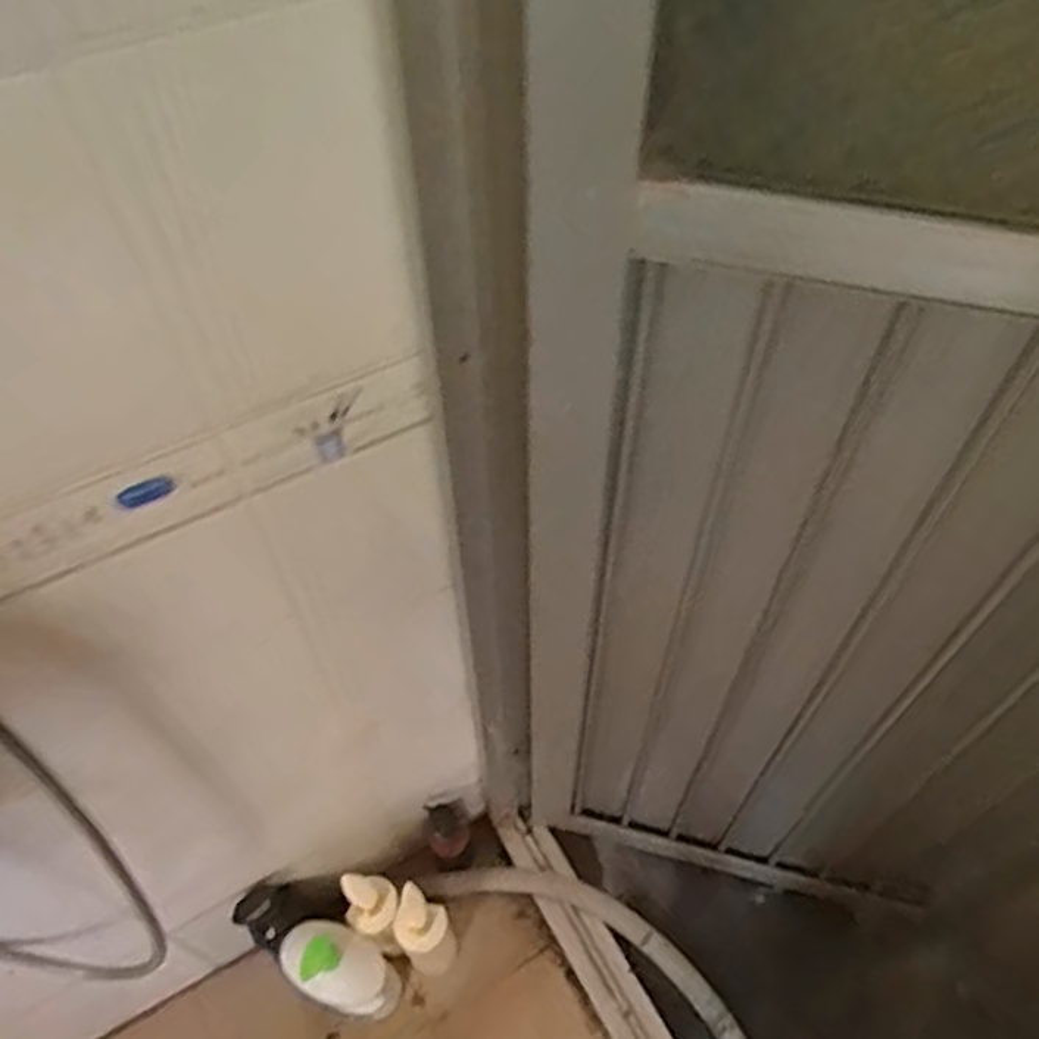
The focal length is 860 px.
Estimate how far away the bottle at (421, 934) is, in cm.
127.3
